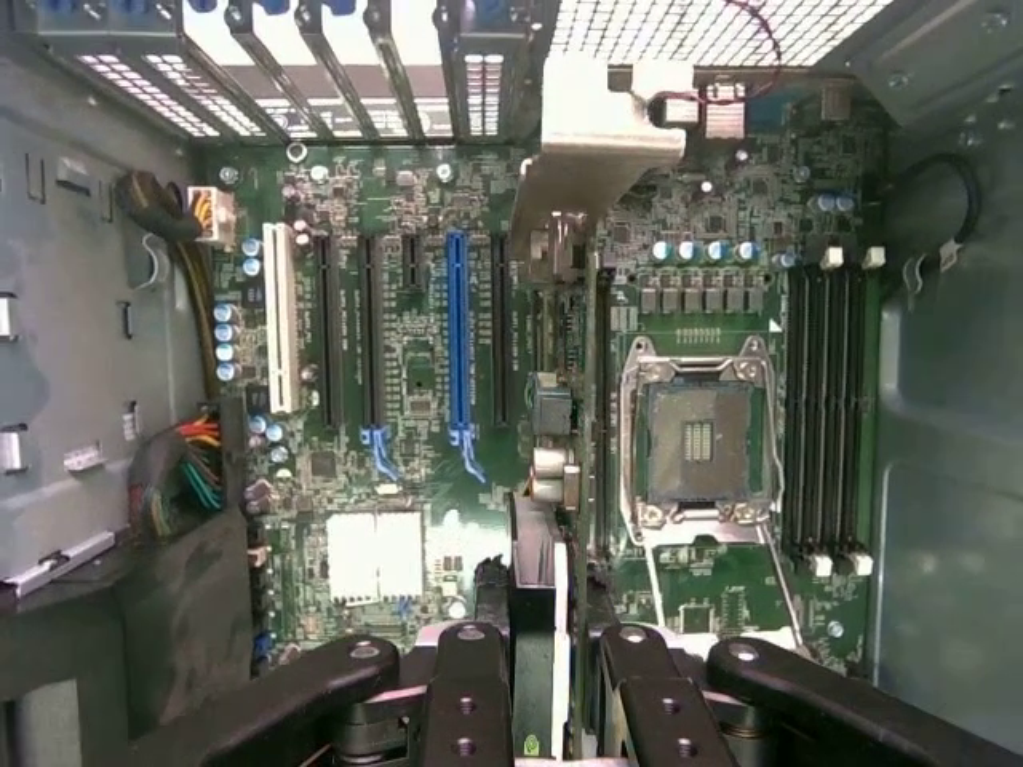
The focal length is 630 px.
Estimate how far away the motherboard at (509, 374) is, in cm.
30.5
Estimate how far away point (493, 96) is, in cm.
23.8
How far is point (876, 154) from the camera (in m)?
0.30
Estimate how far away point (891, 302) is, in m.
0.30
